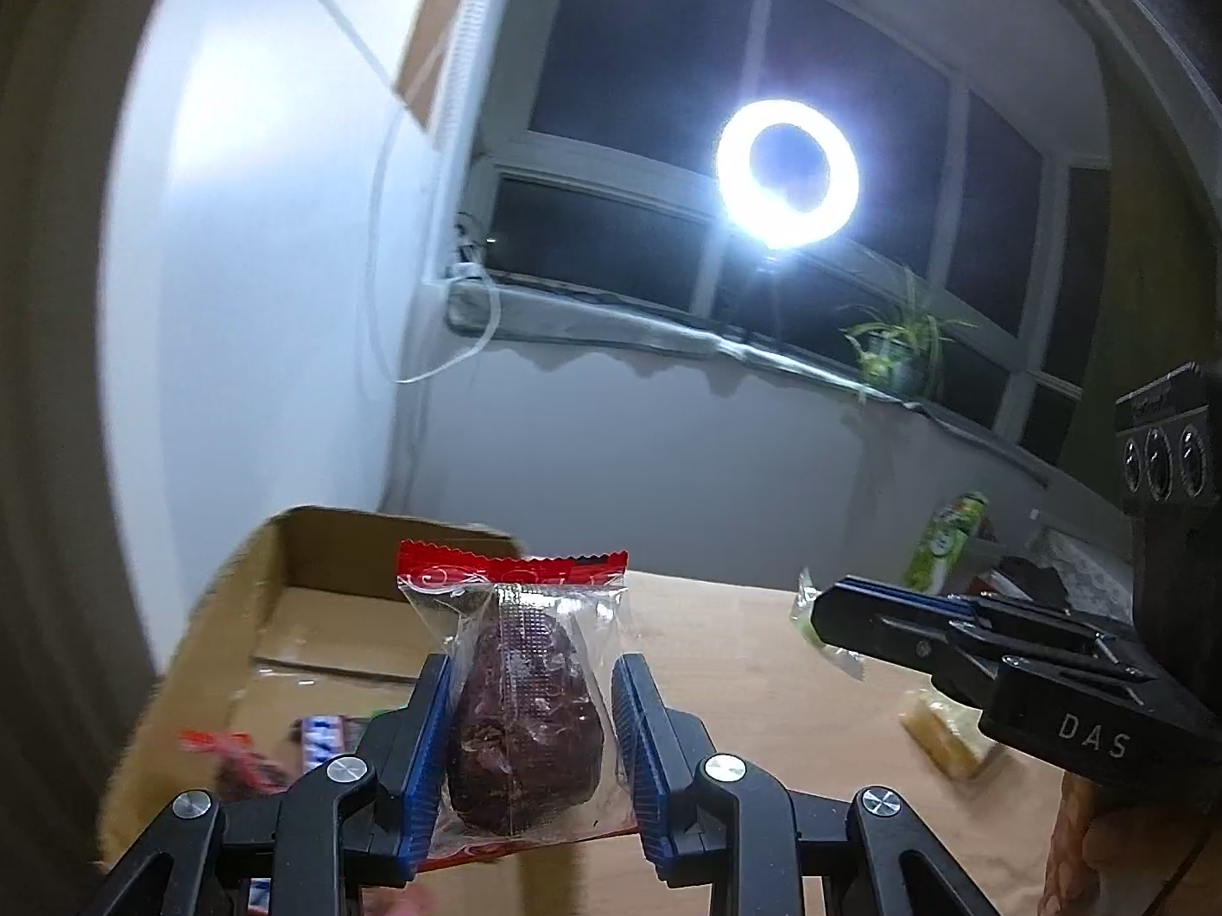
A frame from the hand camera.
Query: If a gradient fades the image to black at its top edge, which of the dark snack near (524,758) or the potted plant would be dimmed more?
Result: The potted plant.
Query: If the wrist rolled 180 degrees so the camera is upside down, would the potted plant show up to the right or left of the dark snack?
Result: Left.
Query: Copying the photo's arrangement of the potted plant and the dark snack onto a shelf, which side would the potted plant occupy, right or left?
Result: Right.
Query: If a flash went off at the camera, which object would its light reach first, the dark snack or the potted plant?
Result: The dark snack.
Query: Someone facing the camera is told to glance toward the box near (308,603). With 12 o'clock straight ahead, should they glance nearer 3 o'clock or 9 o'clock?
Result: 3 o'clock.
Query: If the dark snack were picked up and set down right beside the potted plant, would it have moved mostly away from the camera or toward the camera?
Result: Away from the camera.
